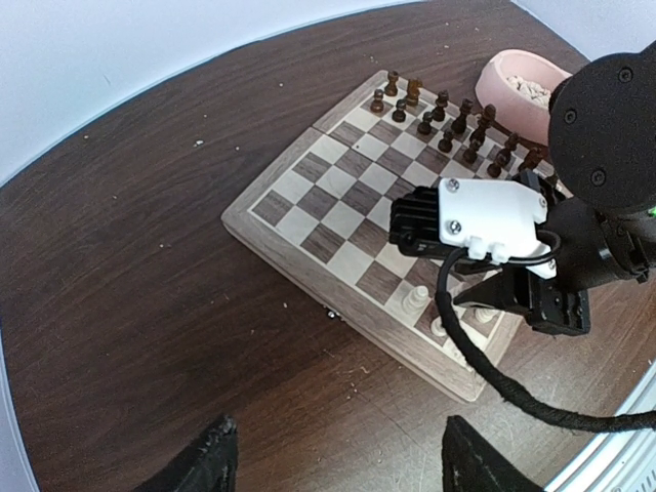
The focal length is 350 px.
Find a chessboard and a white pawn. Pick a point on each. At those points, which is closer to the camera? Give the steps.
Chessboard: pixel (313, 215), depth ≈ 32.1 cm
White pawn: pixel (415, 301), depth ≈ 28.7 cm
Depths: 28.7 < 32.1
Closer to the camera: white pawn
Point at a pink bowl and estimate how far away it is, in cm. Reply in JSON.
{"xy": [525, 117], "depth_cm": 37.4}
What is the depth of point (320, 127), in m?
0.364
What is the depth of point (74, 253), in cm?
33.5
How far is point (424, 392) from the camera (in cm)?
28.2
